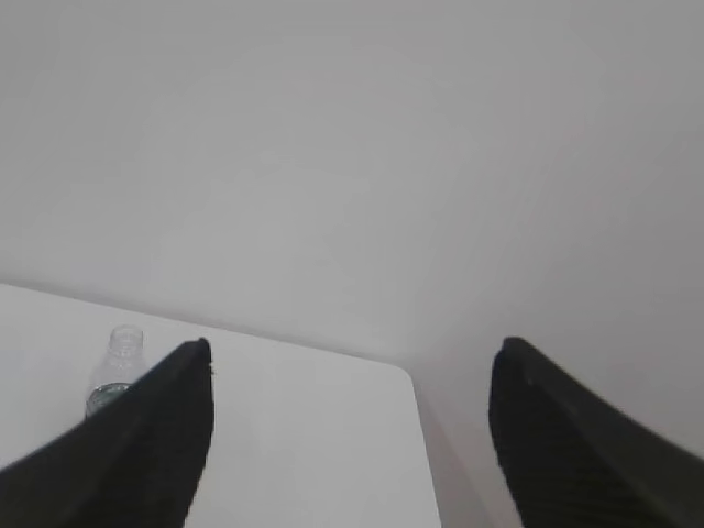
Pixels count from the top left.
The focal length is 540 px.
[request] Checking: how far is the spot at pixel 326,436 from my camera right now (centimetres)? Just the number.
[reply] 70.5
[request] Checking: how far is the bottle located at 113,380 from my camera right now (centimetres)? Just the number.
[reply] 52.8
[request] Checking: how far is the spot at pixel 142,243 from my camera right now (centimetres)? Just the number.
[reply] 75.8
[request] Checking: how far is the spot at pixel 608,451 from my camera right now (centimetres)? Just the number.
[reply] 8.0
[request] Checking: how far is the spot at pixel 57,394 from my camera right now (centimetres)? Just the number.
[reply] 63.8
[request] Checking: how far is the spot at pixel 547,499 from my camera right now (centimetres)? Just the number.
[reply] 9.6
